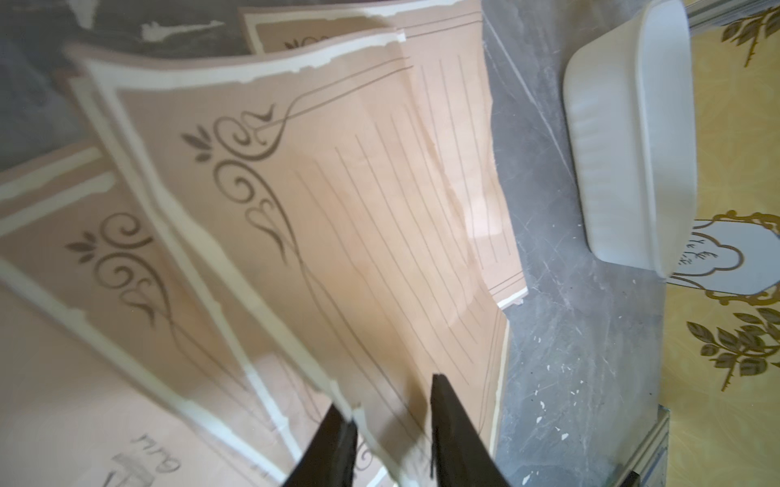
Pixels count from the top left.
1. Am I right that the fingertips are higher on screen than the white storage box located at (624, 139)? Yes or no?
no
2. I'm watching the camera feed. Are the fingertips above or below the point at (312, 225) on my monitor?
below
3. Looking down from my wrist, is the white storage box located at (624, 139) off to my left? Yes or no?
no
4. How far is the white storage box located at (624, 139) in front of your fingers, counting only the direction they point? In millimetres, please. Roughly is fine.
186
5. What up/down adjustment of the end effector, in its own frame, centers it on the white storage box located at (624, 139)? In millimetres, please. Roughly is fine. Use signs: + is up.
51
